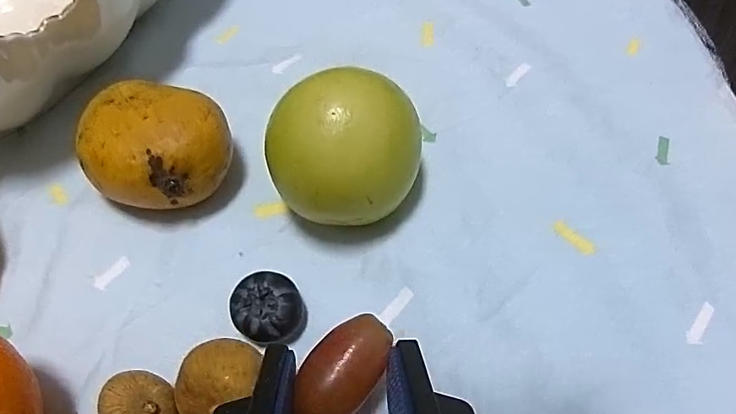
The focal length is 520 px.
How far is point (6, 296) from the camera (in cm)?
16.3
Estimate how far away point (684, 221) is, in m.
0.147
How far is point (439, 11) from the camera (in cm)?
22.8
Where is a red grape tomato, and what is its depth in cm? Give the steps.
Pixel: (341, 384)
Endpoints: (314, 348), (369, 394)
Apparent span = √((369 − 314)² + (394 − 348)²) = 72 px
Real span ≈ 1.7 cm
Distance from the camera = focal length × real span / apparent span = 520 × 1.7 / 72 = 12.3 cm
